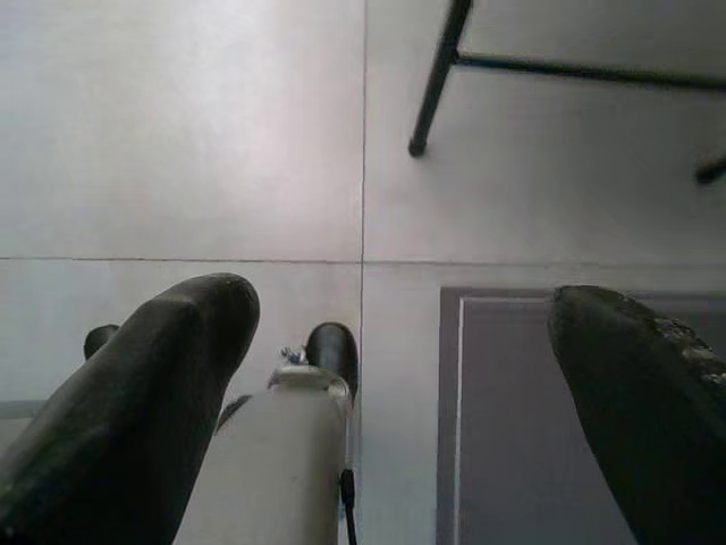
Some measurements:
Estimate the distance between the camera and pixel 98,49. Give it in cm. Format: JSON
=> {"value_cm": 61}
Camera distance of pixel 13,202 (cm)? Format: JSON
=> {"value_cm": 61}
Could you tell me how far apart pixel 13,202 and pixel 148,18 really are (cm)? Format: JSON
=> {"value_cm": 30}
Of pixel 148,18 and pixel 177,518, which has the smaller depth? Format: JSON
=> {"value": "pixel 177,518"}
